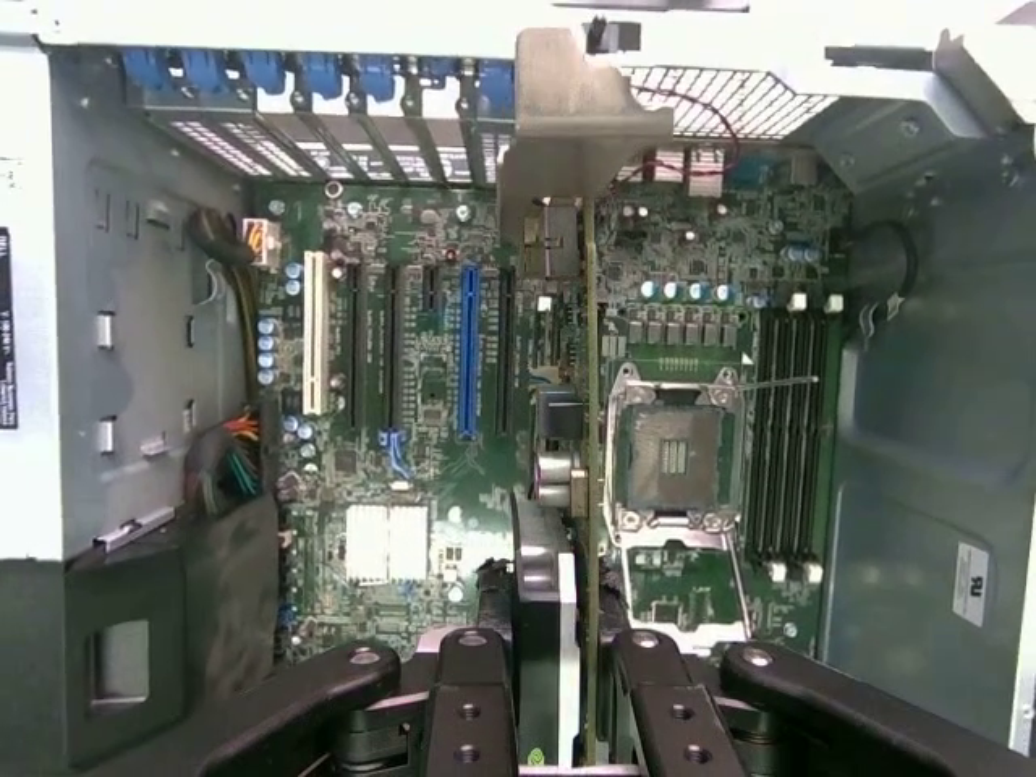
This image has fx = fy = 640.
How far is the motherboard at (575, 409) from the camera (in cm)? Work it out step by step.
Physical size ≈ 30.7 cm
Opposite edges: (279, 415), (833, 405)
Apparent size = √((833 − 279)² + (415 − 405)²) = 554 px
Distance from the camera = focal length × physical size ÷ apparent size = 640 × 30.7 ÷ 554 = 35.5 cm
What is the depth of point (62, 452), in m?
0.206
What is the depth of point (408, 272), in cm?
34.5
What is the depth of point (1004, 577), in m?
0.225
